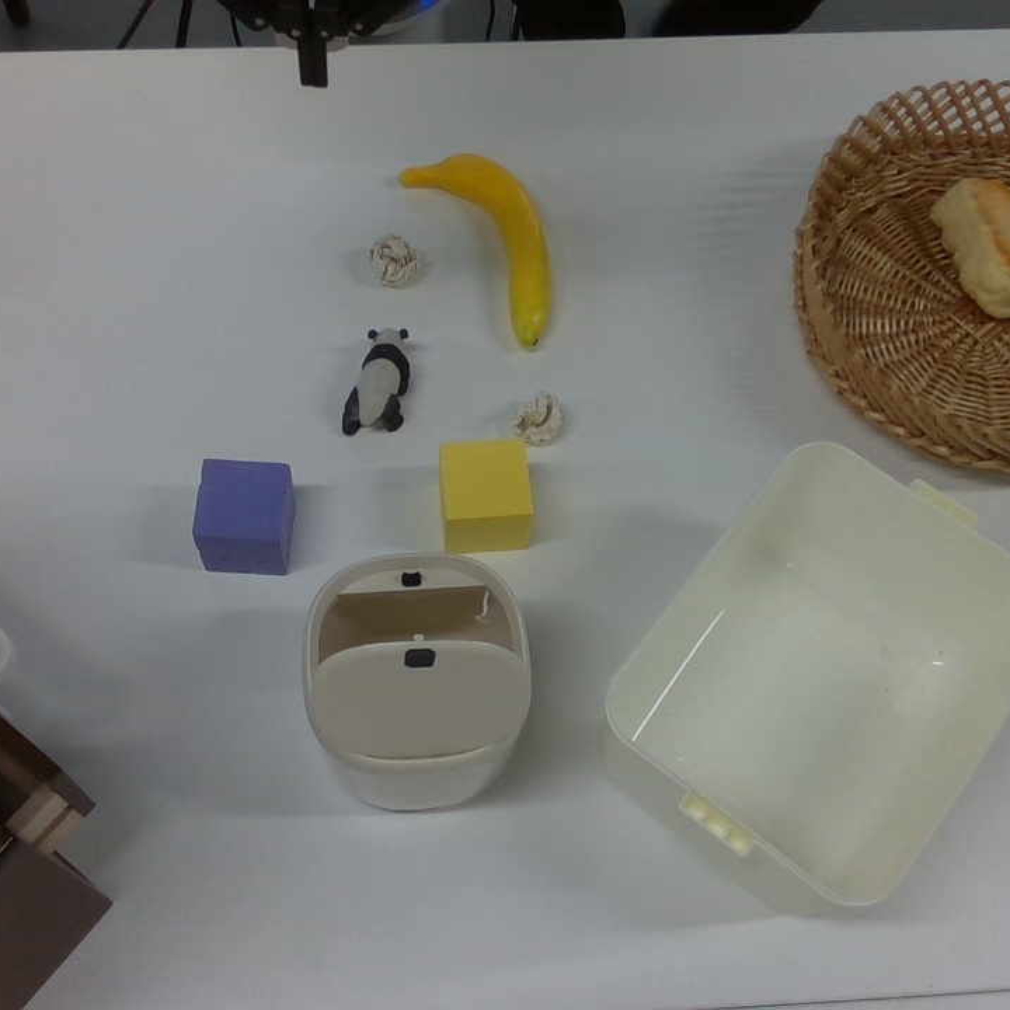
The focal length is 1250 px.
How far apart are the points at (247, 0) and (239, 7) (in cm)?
0.6
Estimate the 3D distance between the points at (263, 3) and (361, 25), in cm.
5.1
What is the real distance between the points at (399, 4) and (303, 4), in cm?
5.7
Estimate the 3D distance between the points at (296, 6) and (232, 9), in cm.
3.5
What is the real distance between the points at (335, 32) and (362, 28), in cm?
1.4
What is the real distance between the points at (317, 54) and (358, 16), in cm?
3.6
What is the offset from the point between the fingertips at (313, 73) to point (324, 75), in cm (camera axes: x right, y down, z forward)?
0.7, 0.4, -1.0
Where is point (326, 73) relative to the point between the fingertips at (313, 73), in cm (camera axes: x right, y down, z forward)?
0.8, 0.3, -1.0
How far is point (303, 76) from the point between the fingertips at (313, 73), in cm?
1.6
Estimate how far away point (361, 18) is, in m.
0.632
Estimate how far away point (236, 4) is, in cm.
62.4
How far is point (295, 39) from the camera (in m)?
0.647
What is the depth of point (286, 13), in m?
0.629
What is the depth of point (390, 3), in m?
0.621
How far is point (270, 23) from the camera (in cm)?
64.3
